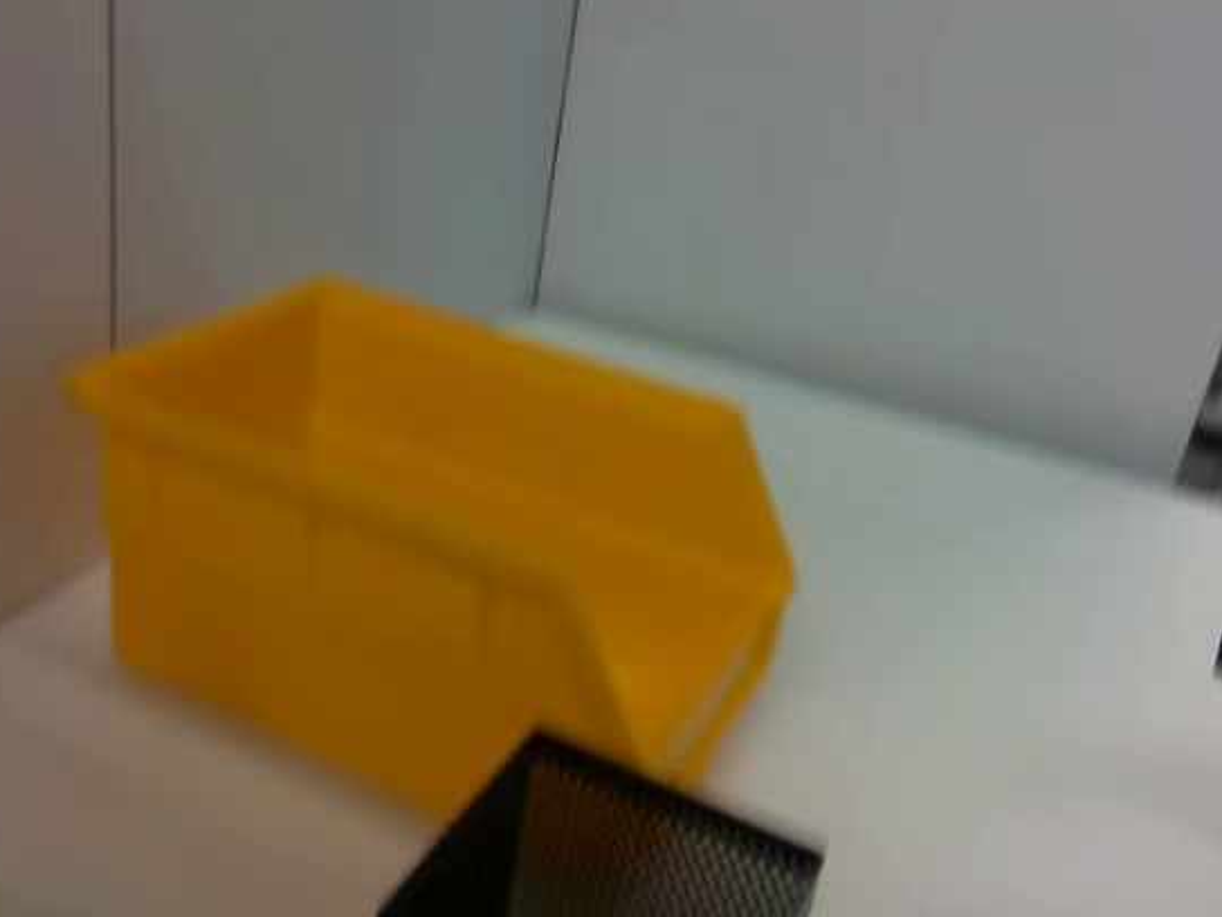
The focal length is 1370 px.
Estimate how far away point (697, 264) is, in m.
0.848
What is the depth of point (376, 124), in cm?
65.5
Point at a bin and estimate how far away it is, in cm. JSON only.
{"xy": [418, 536], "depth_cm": 39.3}
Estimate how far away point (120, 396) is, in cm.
43.1
